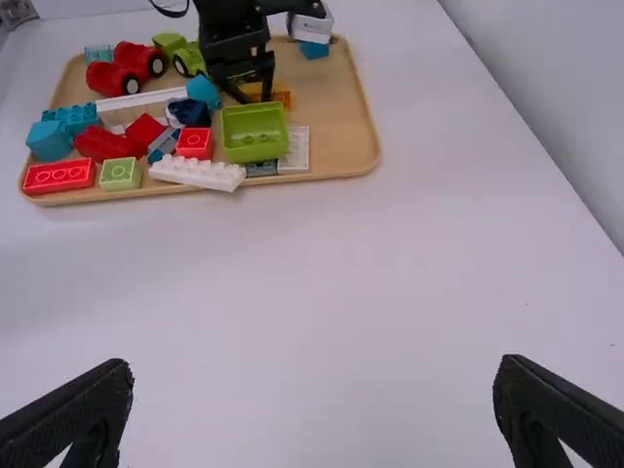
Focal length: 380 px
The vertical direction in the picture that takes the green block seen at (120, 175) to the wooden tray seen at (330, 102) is up.
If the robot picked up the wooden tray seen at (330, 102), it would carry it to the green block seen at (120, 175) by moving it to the left in the frame.
